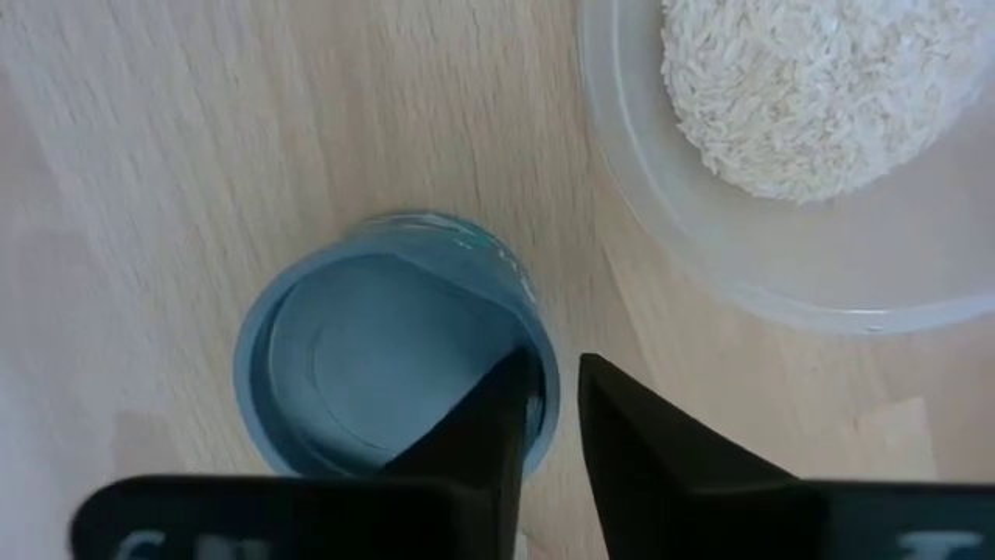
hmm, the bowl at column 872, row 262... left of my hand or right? Right.
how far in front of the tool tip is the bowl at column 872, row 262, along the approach 3.8 centimetres.
